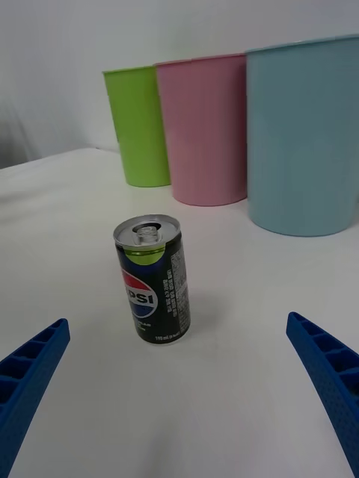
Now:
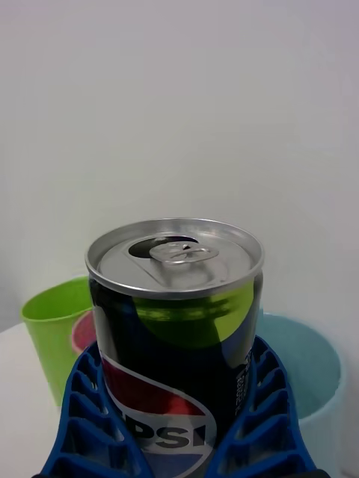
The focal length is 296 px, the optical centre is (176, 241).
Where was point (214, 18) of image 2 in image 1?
out of view
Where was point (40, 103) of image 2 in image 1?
out of view
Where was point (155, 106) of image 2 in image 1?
out of view
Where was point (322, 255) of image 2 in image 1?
out of view
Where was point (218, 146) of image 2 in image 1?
out of view
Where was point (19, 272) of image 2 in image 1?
[78, 93]
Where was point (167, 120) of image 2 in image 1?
out of view
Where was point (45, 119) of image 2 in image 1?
out of view
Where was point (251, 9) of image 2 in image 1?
out of view
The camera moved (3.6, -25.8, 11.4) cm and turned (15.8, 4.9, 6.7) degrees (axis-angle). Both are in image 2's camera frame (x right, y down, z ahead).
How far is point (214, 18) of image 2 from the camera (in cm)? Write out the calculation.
Match in image 1: out of view, so can't triangulate
Estimated depth ~ 31.5 cm
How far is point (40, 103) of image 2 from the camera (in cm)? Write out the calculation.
Match in image 1: out of view, so can't triangulate
Estimated depth ~ 54.9 cm
